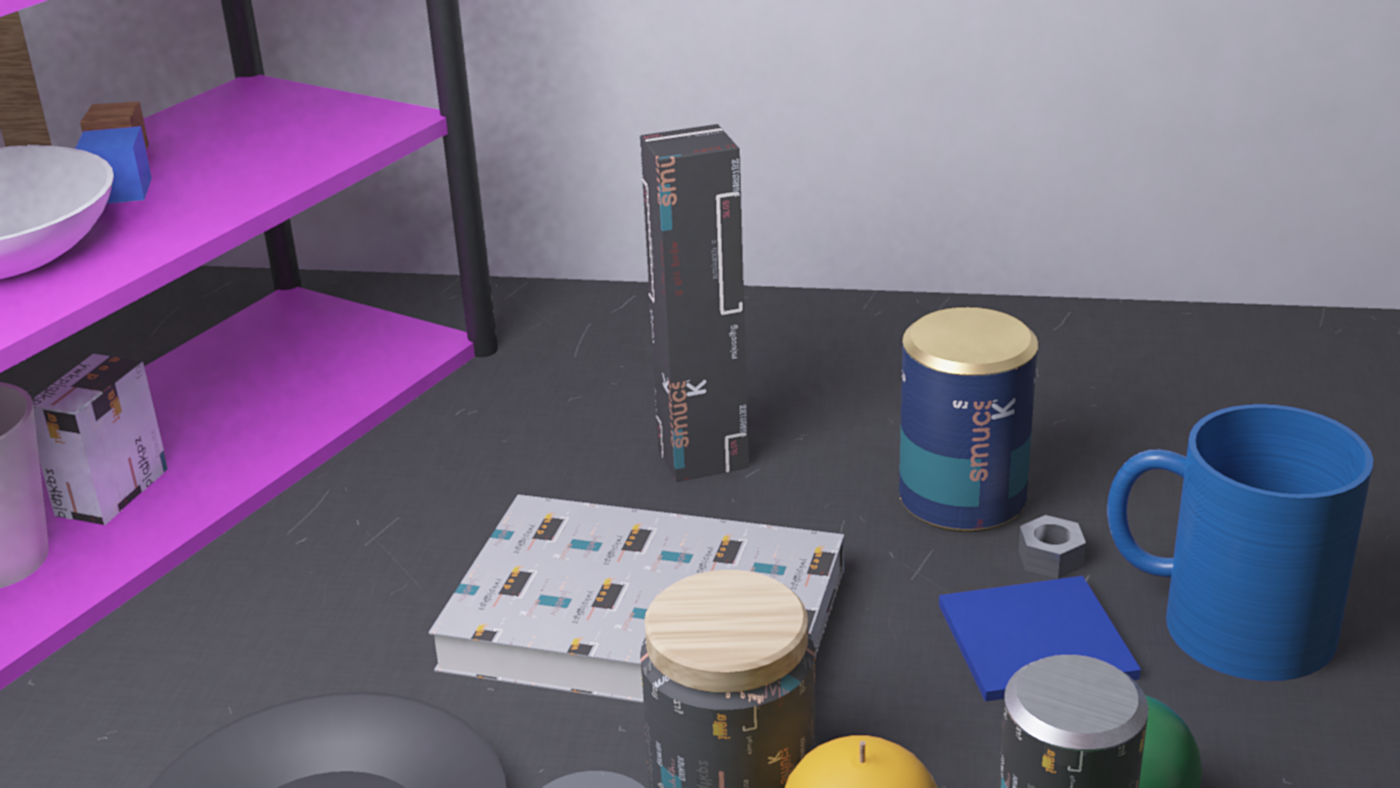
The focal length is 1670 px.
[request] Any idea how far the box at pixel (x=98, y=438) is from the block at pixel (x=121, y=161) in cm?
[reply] 15.9 cm
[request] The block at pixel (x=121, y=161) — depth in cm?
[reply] 95.6 cm
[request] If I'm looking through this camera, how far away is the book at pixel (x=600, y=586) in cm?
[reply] 87.9 cm
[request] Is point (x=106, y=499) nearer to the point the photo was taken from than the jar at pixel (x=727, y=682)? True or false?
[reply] false
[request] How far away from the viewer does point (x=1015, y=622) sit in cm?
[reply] 86.9 cm
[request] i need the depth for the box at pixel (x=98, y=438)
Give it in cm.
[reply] 95.5 cm
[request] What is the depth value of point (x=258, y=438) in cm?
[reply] 105.1 cm
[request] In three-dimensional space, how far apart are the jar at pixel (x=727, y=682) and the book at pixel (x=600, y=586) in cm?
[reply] 18.6 cm
